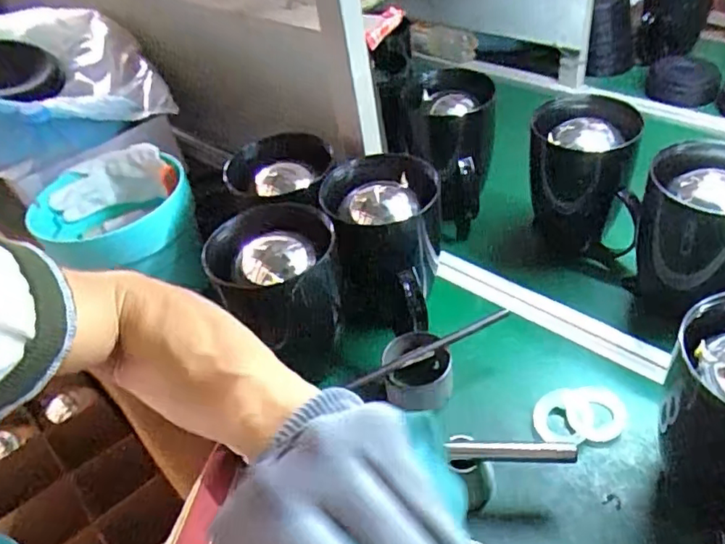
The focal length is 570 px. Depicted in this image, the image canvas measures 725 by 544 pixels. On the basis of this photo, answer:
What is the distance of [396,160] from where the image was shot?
0.651m

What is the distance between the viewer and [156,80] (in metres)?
0.953

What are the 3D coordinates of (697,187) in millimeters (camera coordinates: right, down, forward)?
(357, -90, 583)

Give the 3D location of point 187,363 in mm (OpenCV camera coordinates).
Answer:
(-101, 53, 341)

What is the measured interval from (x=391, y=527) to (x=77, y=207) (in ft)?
2.505

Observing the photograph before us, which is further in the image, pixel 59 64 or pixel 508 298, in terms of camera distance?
pixel 59 64

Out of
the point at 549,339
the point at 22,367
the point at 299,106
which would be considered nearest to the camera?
the point at 22,367

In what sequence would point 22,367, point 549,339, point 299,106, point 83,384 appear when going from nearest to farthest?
1. point 22,367
2. point 549,339
3. point 299,106
4. point 83,384

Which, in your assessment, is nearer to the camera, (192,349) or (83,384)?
(192,349)

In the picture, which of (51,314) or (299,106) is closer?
(51,314)

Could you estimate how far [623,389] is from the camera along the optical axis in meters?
0.611

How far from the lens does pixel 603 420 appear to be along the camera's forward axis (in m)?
0.577

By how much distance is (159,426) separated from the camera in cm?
89.9

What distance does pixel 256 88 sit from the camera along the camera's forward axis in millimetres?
951

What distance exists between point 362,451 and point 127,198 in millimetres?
719

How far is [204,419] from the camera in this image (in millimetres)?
326

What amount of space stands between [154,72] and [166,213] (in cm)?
31.5

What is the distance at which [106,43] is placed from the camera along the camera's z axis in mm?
991

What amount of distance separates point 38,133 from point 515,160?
0.671m

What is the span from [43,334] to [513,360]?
0.493 m

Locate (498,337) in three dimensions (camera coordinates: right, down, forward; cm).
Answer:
(16.6, 8.0, 68.5)

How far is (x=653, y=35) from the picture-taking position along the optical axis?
44.14 inches

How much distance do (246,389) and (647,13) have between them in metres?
1.140
